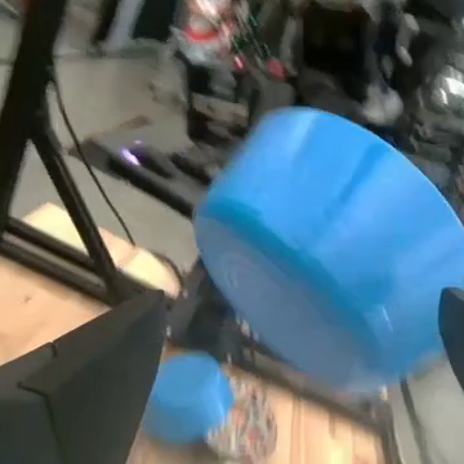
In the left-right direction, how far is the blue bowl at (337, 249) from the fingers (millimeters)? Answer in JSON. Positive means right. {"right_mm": 12}
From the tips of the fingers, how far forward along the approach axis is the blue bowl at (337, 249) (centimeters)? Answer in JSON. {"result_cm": 2.4}
